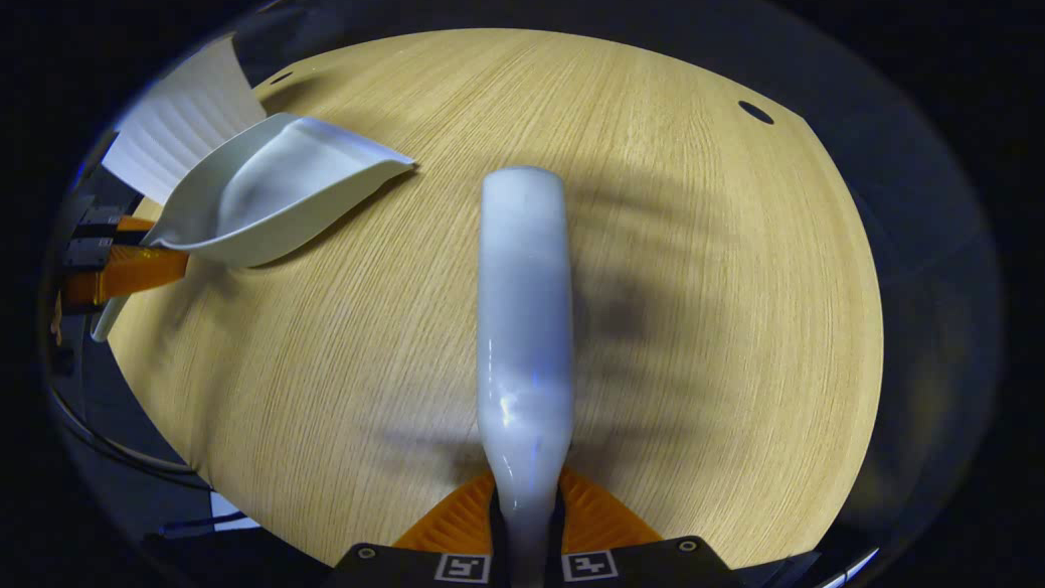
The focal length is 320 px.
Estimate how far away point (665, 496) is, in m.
0.138
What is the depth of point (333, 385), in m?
0.153
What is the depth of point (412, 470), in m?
0.144
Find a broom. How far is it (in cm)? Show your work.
Location: (523, 312)
Opposite edges: (478, 420), (572, 420)
Apparent size = 572 − 478 = 94 px
Physical size ≈ 3.5 cm
Depth = focal length × physical size ÷ apparent size = 320 × 3.5 ÷ 94 = 11.9 cm
